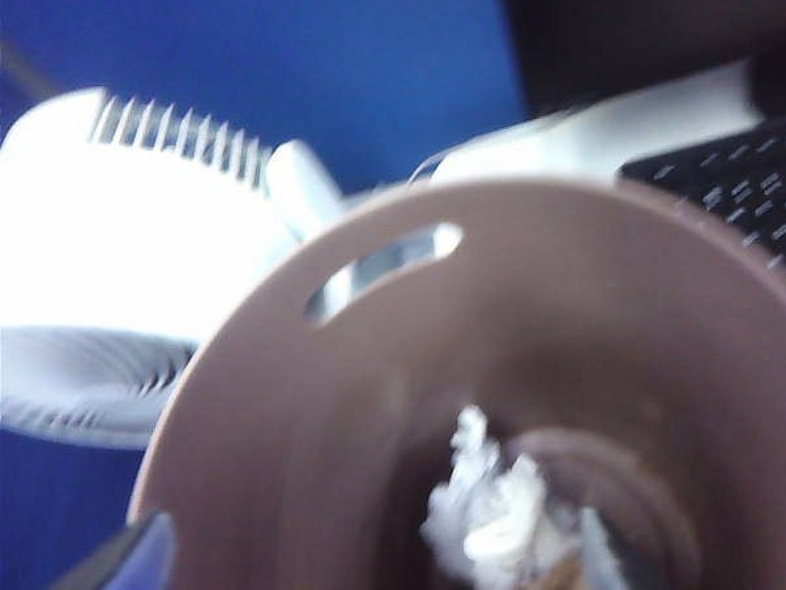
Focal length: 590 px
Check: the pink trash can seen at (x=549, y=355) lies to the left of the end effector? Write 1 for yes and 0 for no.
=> 0
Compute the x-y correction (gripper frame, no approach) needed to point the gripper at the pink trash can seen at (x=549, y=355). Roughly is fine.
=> You'd move 6 centimetres right and 9 centimetres down.
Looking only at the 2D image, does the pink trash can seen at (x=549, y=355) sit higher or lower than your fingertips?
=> The pink trash can seen at (x=549, y=355) is higher in the 2D image.
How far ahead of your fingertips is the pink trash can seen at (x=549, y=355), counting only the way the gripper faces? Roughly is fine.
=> 16 centimetres in the pointing direction.
